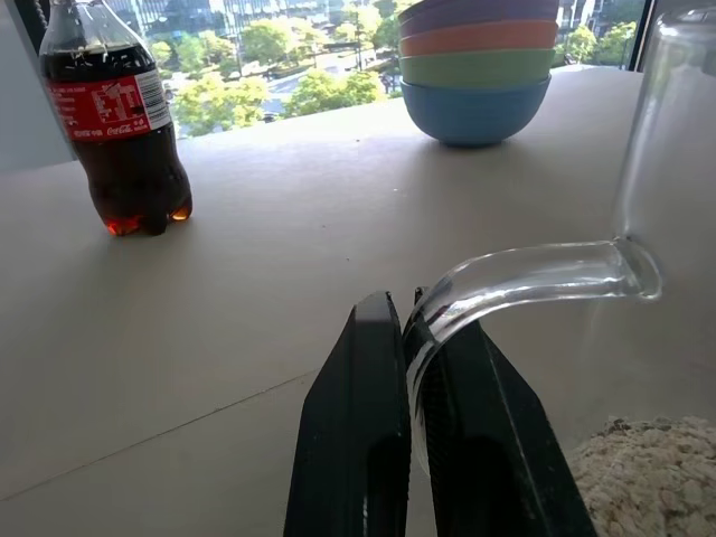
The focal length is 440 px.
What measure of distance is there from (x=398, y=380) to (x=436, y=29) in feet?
1.165

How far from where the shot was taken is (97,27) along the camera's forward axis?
0.769ft

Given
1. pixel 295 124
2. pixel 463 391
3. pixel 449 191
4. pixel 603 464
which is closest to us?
pixel 463 391

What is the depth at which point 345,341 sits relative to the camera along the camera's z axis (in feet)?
0.247

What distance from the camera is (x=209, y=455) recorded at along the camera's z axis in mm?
141

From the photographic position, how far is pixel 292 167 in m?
0.384

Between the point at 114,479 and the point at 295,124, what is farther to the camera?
the point at 295,124

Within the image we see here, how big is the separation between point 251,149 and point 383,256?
250 millimetres

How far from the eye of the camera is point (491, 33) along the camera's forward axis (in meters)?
0.331

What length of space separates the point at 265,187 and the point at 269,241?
94 mm

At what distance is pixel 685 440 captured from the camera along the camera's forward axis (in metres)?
0.120

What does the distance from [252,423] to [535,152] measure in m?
0.335

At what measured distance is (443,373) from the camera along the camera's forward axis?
0.225 feet

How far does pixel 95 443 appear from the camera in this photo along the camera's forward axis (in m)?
0.150

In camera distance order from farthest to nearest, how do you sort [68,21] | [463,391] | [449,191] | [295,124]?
[295,124] → [449,191] → [68,21] → [463,391]

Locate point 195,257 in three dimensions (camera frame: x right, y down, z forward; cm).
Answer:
(-9.7, -0.7, 25.9)

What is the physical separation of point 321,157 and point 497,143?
0.162 metres

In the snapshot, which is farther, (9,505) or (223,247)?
(223,247)

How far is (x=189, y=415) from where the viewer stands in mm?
157

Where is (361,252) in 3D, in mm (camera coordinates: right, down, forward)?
(1, -10, 251)

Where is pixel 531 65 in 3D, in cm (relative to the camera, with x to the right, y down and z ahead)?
(13.6, -16.2, 34.6)
